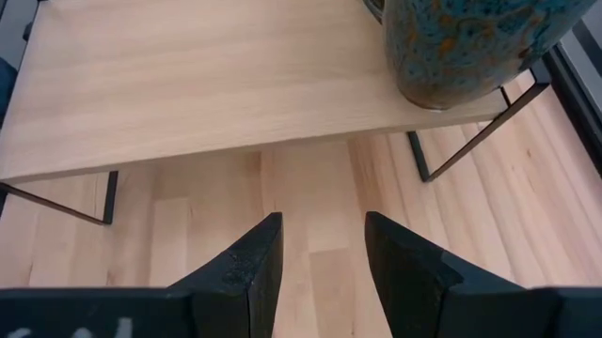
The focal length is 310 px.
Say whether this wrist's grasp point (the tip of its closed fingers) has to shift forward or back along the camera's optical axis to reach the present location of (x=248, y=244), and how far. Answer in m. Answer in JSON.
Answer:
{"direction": "back", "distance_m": 0.031}

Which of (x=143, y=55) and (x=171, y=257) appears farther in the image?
(x=171, y=257)

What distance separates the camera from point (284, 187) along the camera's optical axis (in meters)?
0.37

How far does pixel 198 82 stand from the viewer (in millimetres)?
252

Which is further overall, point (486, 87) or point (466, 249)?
point (466, 249)

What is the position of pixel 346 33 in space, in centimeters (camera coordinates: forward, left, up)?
(26.3, -4.1, 11.9)

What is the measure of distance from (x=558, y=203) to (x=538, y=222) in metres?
0.04

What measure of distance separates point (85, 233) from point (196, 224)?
0.14 metres

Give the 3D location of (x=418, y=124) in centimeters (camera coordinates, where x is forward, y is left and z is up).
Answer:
(22.7, -8.8, 3.5)

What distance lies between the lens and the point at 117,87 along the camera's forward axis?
0.26 meters

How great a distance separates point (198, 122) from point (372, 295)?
9.48 inches

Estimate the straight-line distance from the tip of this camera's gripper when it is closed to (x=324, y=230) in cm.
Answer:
24.2

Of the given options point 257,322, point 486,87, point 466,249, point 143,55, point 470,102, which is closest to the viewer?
point 257,322

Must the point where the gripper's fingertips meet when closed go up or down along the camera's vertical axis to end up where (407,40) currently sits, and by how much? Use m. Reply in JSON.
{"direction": "up", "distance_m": 0.094}

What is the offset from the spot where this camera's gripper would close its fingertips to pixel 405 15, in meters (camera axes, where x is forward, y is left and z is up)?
(0.058, -0.048, 0.104)

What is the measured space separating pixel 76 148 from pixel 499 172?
16.74 inches

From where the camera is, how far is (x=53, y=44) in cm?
27.9

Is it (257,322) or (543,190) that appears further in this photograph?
(543,190)

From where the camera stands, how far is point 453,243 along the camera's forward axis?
0.33 meters

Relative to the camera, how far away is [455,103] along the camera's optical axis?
0.695 feet

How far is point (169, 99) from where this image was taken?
247mm

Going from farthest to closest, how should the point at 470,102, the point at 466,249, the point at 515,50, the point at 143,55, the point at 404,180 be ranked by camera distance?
1. the point at 404,180
2. the point at 466,249
3. the point at 143,55
4. the point at 470,102
5. the point at 515,50

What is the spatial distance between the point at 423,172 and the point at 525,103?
0.509 feet

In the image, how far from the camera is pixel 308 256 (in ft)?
1.10

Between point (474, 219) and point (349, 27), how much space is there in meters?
0.24

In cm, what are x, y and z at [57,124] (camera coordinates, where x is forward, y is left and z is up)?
(24.6, 19.6, 3.8)

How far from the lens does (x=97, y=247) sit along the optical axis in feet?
1.17
